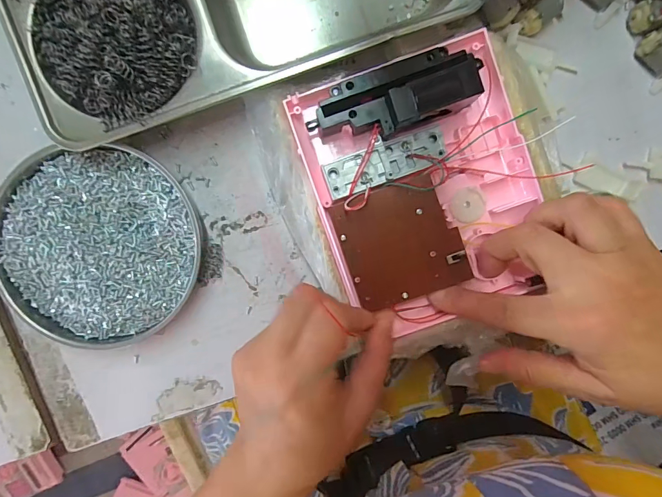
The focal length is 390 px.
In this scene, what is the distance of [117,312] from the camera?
263 mm

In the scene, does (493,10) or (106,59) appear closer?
(106,59)

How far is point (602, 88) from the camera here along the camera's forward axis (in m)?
0.28

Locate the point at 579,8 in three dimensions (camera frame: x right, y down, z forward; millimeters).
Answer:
(175, -170, 273)

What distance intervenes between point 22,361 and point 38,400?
3.1cm

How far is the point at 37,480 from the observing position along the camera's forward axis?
93.6cm

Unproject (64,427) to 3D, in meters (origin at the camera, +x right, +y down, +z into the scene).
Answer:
(-0.199, 0.134, 0.289)

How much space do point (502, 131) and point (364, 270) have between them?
0.12 meters

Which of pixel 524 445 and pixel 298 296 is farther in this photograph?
pixel 524 445

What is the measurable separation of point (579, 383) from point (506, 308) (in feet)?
0.18

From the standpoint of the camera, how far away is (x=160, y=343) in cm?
28.6

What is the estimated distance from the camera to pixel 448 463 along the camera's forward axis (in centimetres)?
25.8

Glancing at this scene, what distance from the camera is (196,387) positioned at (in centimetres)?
29.0

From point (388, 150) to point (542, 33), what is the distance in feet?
0.49

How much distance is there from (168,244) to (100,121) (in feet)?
0.28

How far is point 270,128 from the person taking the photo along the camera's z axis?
241mm

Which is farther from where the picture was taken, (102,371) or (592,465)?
(102,371)

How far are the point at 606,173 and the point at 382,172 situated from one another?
174 mm

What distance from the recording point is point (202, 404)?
290mm

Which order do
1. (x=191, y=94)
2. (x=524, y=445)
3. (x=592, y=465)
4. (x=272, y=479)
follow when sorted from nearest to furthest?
(x=592, y=465) < (x=272, y=479) < (x=191, y=94) < (x=524, y=445)

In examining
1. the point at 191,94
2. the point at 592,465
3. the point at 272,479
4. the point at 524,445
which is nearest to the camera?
the point at 592,465

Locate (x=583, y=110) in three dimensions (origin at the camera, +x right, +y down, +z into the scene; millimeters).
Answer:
(181, -99, 277)

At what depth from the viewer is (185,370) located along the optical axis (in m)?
0.29
